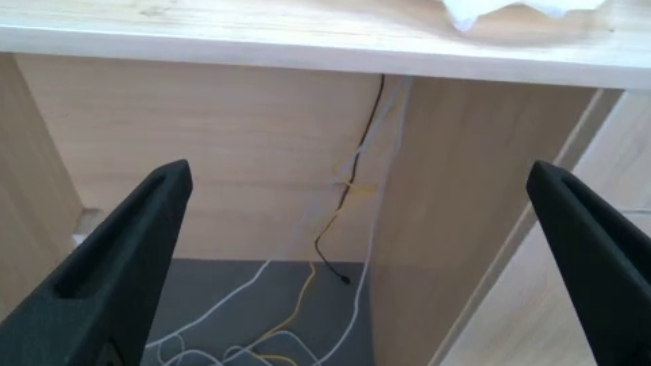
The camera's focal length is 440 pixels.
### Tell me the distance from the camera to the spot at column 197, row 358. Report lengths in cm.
105cm

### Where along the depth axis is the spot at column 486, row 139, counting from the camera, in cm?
53cm

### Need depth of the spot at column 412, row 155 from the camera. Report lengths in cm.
82cm

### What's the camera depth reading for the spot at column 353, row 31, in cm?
34cm

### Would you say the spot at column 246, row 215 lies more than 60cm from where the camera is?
yep

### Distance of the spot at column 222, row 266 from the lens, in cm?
119cm

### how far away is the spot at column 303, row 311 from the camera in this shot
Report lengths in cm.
114cm

